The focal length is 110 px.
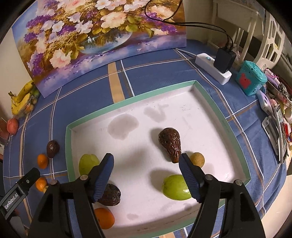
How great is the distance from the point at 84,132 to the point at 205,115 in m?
0.249

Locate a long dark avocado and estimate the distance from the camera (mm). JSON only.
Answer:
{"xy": [170, 143], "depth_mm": 157}

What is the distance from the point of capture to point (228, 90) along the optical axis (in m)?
0.226

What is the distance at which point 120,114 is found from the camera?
21.6 centimetres

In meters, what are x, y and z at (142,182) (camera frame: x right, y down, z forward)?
(-0.005, 0.088, 0.161)

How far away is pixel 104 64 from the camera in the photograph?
0.305m

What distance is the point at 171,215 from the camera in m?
0.132

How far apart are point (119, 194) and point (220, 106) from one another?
261mm

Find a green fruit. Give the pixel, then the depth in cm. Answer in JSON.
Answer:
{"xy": [87, 164], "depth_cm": 14.7}

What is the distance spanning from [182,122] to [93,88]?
232 mm

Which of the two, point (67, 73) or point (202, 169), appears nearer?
point (202, 169)

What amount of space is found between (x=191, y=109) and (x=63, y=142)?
28.7 centimetres

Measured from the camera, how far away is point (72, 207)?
5.58 inches

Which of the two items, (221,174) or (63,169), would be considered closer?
(221,174)

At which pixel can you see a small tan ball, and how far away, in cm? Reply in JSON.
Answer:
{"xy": [197, 159], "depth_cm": 14.7}

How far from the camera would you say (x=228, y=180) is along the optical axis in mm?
142

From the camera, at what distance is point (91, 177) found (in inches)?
2.86

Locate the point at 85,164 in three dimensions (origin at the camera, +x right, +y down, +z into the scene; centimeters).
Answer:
(-9.1, 5.8, 14.5)

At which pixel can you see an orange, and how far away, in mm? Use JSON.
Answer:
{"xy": [105, 218], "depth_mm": 114}

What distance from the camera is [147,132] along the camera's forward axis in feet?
0.646

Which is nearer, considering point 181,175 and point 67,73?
point 181,175

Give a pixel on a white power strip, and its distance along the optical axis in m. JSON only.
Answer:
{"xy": [213, 70], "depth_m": 0.240}
